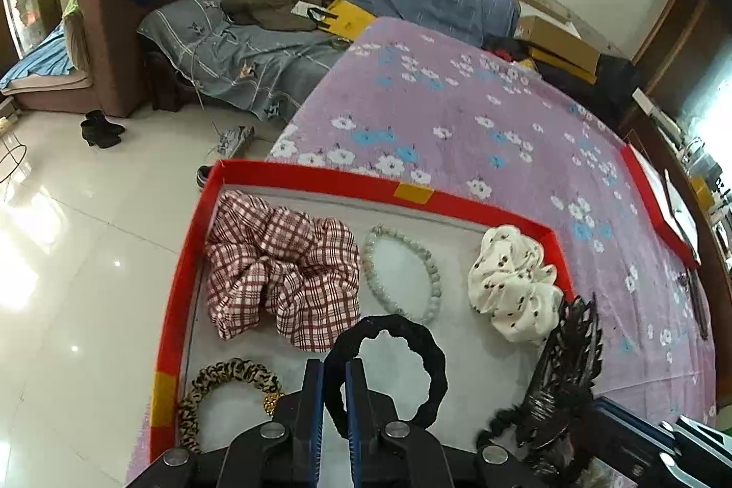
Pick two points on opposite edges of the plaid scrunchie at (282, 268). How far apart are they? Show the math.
Physical span ≈ 7.7 cm
Opposite edges: (208, 262), (358, 284)
Span in the image = √((358 - 208)² + (284 - 262)²) = 152 px
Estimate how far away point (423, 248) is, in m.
0.201
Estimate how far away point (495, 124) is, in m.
0.318
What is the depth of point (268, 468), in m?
0.068
